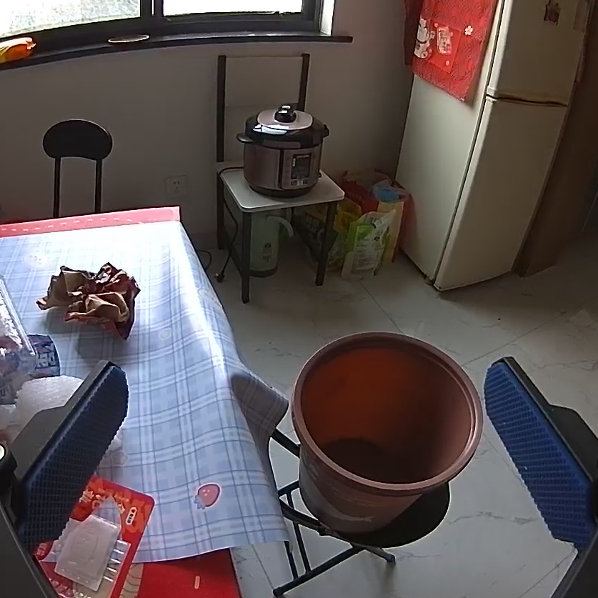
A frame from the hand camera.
To line the pressure cooker near (281,139) up vertically with the black stool near (420,520) in the picture, must the pressure cooker near (281,139) slide to the right?
A: no
B: yes
B
The arm sets a ruler down so it separates the black stool near (420,520) from the pressure cooker near (281,139). Which side of the ruler is the black stool near (420,520) on in the image, right or left?
A: right
B: left
A
